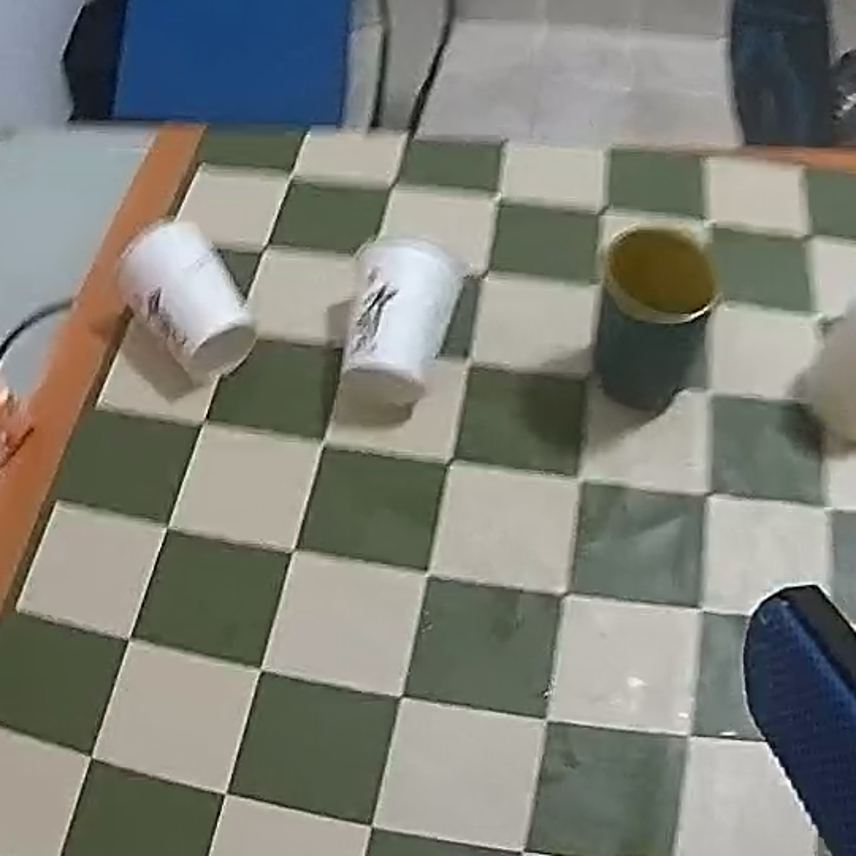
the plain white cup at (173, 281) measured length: 10.4 centimetres.
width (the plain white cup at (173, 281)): 6.4 centimetres.
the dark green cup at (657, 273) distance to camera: 56.0 centimetres.
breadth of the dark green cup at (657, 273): 6.4 centimetres.
